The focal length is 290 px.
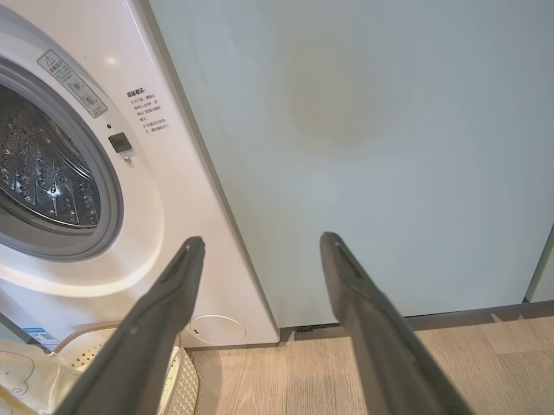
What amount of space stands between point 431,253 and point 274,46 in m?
0.35

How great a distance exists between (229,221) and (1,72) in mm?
321

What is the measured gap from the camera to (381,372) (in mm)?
66

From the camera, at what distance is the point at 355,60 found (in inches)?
10.52

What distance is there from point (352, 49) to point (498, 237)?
0.33m

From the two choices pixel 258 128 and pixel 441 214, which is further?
pixel 441 214

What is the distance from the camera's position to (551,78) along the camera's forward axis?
0.27m

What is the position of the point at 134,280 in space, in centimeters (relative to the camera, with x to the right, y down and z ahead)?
(-24.6, 12.7, 46.8)

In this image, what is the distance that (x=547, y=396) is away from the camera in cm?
43.0

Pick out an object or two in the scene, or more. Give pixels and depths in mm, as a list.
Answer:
- cabinet [385,144]: 316 mm

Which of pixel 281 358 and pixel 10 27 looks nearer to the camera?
pixel 10 27

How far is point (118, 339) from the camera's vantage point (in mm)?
62

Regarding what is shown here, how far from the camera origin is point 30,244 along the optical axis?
0.46m

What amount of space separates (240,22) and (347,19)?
0.10 meters

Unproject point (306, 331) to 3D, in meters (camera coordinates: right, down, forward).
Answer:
(0.063, 0.265, 0.596)

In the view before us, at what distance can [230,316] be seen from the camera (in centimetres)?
51.2

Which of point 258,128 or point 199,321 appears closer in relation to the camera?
point 258,128

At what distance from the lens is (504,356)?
19.39 inches
